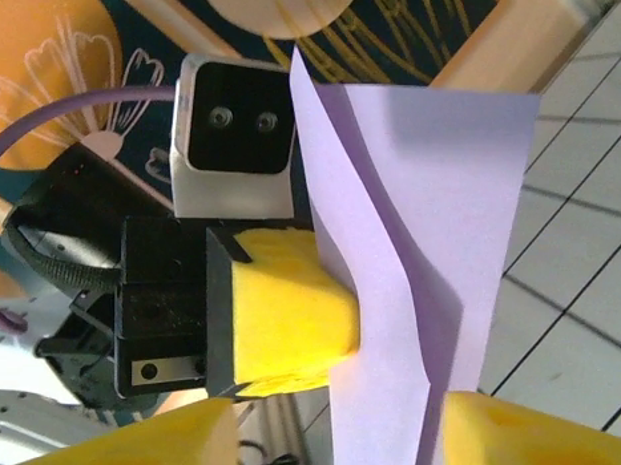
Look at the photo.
**Where's the paper near (436, 157) relative to the claw, left or right?**
right

**After a 2.2 centimeters push forward along its pointing axis, is the end effector still shy of the paper near (436, 157)? Answer yes or no.**
Yes

**As seen by the hand camera, should the hand move up or down to line up on the paper near (436, 157)?**
up

